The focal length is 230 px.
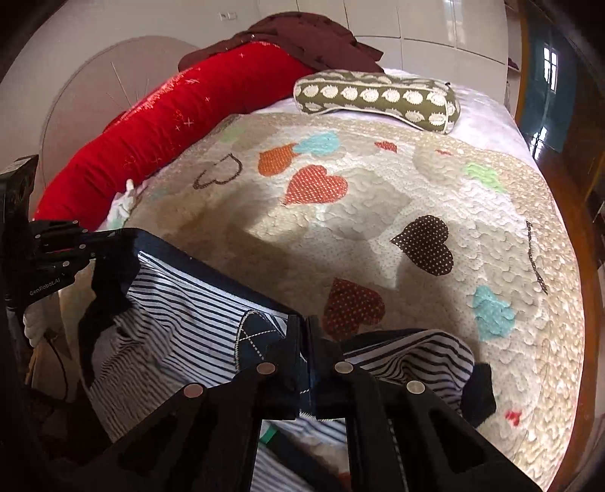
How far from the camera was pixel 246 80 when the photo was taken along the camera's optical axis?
51.7cm

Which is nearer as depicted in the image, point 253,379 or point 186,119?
point 253,379

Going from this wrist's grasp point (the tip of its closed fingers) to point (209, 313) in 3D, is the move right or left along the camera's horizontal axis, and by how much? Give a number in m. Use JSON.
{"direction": "left", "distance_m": 0.072}

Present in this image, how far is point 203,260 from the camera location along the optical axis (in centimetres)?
27.8

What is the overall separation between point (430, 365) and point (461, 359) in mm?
25

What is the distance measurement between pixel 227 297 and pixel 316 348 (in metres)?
0.087

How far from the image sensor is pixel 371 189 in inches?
11.58

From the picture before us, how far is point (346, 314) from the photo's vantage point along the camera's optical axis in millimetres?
205

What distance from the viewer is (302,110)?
538 mm

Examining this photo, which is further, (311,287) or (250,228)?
(250,228)

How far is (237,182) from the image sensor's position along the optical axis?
37.2cm

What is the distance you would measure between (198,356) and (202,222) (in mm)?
207

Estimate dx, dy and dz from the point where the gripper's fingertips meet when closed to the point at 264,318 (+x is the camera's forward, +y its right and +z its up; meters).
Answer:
(0.023, -0.024, -0.002)

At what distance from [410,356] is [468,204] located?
9.14 inches

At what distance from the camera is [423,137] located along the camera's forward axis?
368 mm

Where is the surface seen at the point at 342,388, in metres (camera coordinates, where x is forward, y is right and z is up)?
(0.070, 0.015, -0.044)

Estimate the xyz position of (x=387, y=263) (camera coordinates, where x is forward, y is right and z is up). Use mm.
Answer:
(227, 92, -3)

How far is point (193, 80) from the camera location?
0.438 metres

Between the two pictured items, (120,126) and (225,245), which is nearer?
(225,245)

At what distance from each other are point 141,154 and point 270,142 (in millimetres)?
331

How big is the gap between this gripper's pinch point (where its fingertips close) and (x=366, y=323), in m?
0.091

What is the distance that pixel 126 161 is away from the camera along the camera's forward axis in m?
0.415

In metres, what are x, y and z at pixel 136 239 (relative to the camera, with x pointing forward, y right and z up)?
(0.171, -0.145, 0.019)

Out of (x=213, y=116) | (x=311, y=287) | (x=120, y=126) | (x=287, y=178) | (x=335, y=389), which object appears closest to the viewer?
(x=335, y=389)

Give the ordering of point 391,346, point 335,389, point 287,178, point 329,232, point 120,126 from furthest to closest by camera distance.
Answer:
point 120,126 → point 287,178 → point 329,232 → point 391,346 → point 335,389

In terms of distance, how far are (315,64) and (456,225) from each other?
2.386 ft

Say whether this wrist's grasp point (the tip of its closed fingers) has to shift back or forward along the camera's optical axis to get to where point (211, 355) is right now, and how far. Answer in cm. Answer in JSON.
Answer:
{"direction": "forward", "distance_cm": 5.2}
